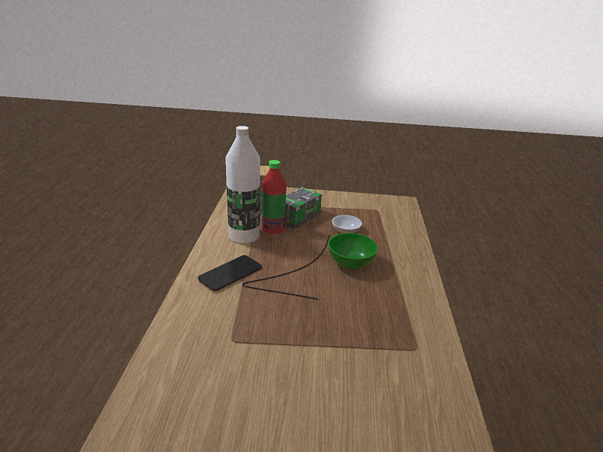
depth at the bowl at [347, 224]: 1.38 m
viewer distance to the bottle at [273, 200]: 1.27 m
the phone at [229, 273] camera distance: 1.13 m
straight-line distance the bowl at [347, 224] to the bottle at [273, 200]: 0.25 m
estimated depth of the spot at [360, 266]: 1.15 m
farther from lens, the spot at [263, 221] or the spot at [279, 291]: the spot at [263, 221]
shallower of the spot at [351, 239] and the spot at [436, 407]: the spot at [436, 407]
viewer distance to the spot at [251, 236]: 1.27 m
